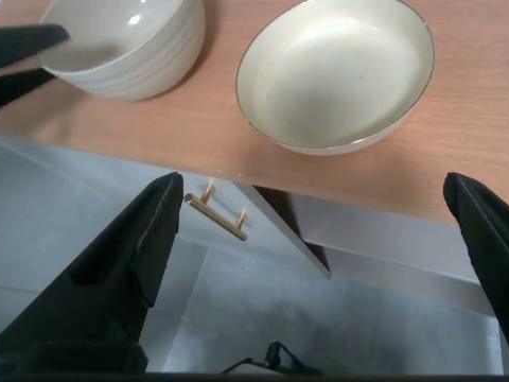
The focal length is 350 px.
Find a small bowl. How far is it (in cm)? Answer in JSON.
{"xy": [335, 73], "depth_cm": 30.0}
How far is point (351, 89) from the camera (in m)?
0.289
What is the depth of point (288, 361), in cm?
94.1
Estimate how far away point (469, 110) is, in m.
0.255
